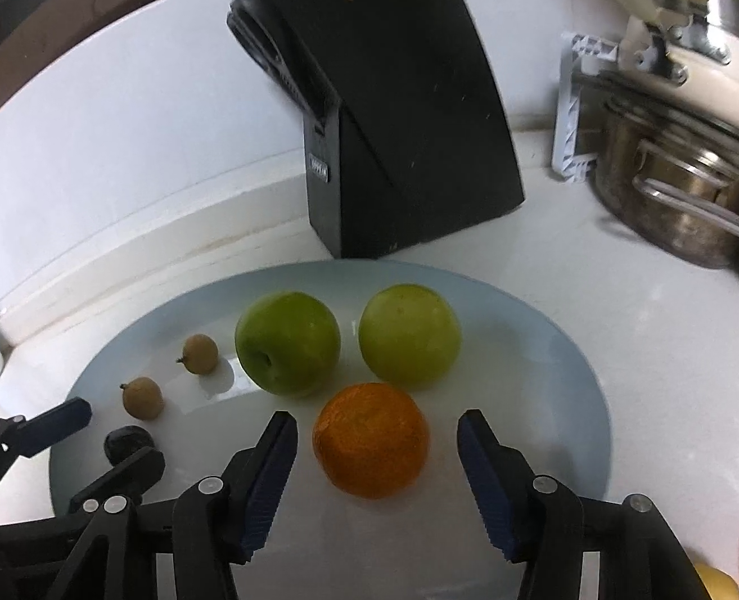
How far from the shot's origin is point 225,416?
168 millimetres

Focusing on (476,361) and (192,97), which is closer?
(476,361)

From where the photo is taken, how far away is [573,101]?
25.2 centimetres

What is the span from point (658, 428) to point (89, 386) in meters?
0.350

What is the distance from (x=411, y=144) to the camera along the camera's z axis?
0.669ft

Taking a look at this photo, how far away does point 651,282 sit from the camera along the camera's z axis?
20.2 cm

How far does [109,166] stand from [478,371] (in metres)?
0.340

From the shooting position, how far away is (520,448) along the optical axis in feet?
0.435

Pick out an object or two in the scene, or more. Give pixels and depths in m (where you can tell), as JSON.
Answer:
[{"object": "black knife block", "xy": [400, 107], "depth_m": 0.185}, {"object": "orange", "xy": [371, 439], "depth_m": 0.114}, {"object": "pale blue plate", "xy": [540, 389], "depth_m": 0.145}, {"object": "dark wrinkled fruit", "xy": [127, 441], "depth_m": 0.137}, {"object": "yellowish fruit", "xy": [719, 598]}]

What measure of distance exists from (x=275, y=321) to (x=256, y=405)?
56 millimetres

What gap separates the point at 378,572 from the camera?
0.104 m

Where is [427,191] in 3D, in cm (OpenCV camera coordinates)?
(4.0, -7.6, 23.2)

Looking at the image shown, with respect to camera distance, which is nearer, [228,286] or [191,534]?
[191,534]

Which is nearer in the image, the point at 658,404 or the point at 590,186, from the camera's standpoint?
the point at 658,404

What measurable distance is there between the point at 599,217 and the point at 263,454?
0.332 m

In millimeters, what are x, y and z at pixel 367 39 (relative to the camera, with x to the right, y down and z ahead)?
(-2, -143, 150)

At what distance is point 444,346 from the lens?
14.7cm

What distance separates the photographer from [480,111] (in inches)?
8.05
